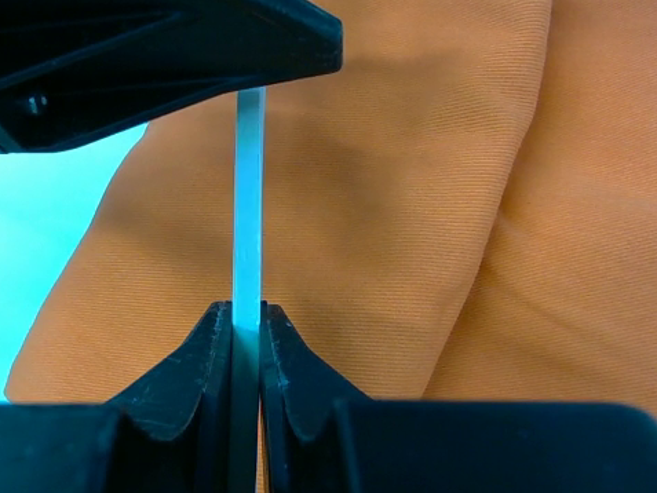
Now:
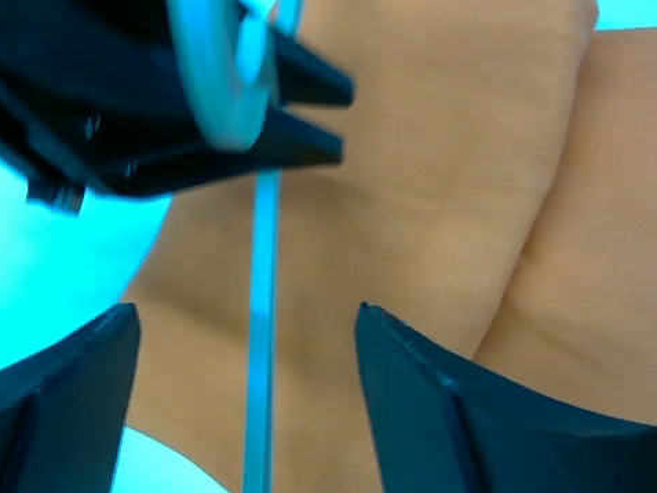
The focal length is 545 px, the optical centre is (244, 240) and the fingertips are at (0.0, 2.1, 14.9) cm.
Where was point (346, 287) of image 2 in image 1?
[320, 247]
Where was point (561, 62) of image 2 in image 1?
out of view
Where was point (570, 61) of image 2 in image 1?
out of view
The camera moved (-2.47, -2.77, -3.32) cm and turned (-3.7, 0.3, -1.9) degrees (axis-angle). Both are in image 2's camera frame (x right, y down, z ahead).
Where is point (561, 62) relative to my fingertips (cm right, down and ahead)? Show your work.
Same point in image 1: out of view, so can't triangulate
Depth by eye ≈ 22.2 cm
Right of the camera ≈ 13.1 cm
Down from the camera ≈ -7.3 cm
Offset = (right, down, depth) - fingertips = (13.1, -7.3, 22.2) - (0.0, 2.1, 14.9) = (13.1, -9.4, 7.3) cm
Would the fingertips close on that exact spot? no
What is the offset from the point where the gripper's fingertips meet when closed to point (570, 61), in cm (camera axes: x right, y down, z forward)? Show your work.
Same point in image 1: out of view, so can't triangulate
Depth by eye ≈ 22.3 cm
Right of the camera ≈ 13.6 cm
Down from the camera ≈ -7.4 cm
Offset = (right, down, depth) - fingertips = (13.6, -7.4, 22.3) - (0.0, 2.1, 14.9) = (13.6, -9.5, 7.4) cm
Would the fingertips close on that exact spot? no
